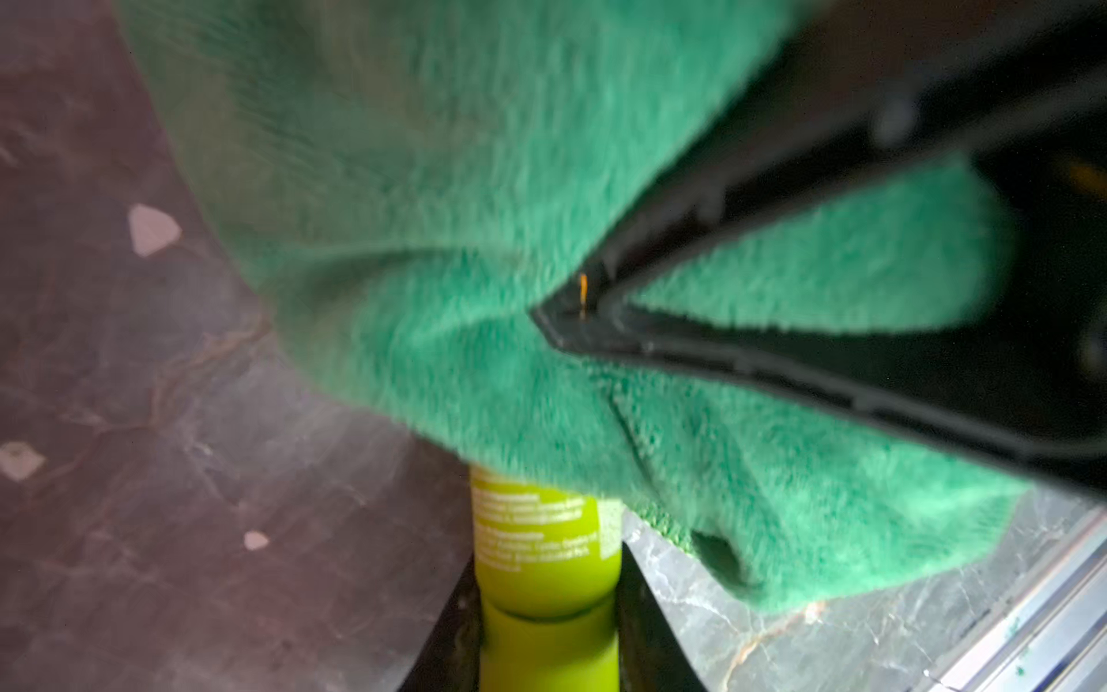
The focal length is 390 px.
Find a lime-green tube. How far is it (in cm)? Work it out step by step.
Position in the image: (548, 537)
Edges: (477, 580), (617, 580)
Size in the image = 617 - 477 = 140 px
Real size ≈ 2.8 cm
Distance = focal length × real size / size in the image = 390 × 2.8 / 140 = 7.8 cm
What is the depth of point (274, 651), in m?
0.088
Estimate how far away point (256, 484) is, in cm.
8.4
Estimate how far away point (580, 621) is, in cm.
7.5
